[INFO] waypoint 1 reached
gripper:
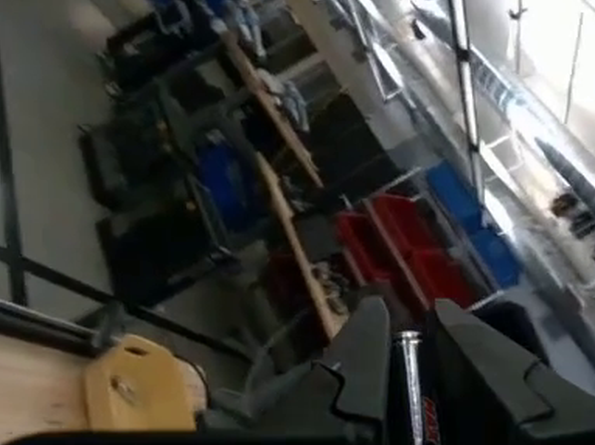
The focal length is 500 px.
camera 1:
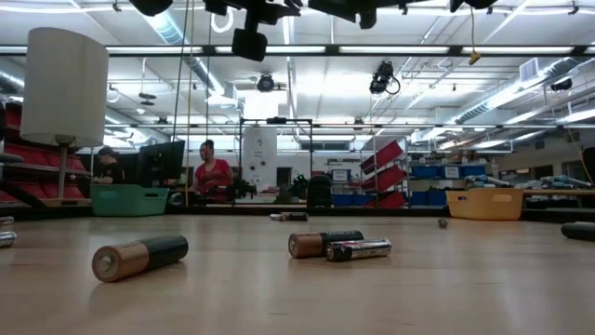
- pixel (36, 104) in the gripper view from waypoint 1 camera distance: 9.1 feet
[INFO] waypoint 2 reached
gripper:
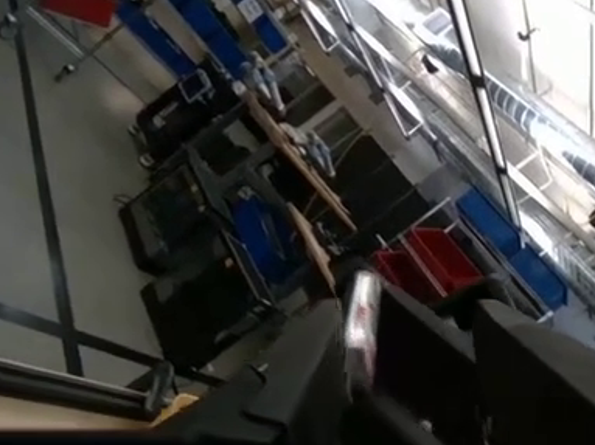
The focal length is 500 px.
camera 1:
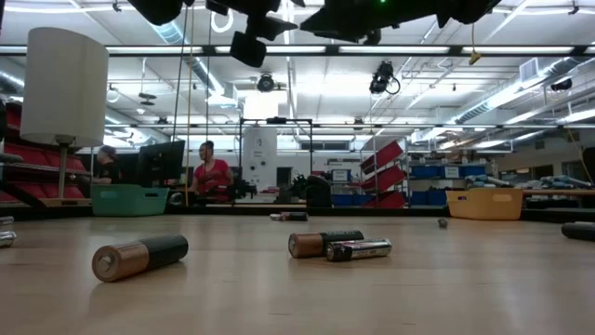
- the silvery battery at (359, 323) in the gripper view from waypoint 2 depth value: 0.4 feet
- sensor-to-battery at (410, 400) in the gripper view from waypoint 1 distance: 0.3 feet
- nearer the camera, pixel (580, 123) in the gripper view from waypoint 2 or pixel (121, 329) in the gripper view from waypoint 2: pixel (121, 329) in the gripper view from waypoint 2
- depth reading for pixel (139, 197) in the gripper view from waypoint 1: 9.0 feet
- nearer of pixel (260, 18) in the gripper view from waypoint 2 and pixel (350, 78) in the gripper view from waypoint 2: pixel (260, 18) in the gripper view from waypoint 2
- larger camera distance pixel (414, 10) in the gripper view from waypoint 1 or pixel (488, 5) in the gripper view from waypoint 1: pixel (414, 10) in the gripper view from waypoint 1
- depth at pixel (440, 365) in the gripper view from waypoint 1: 0.3 feet
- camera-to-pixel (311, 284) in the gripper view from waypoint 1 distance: 8.9 feet
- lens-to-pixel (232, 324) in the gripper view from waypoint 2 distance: 7.8 feet
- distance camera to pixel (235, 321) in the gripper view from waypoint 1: 11.4 feet
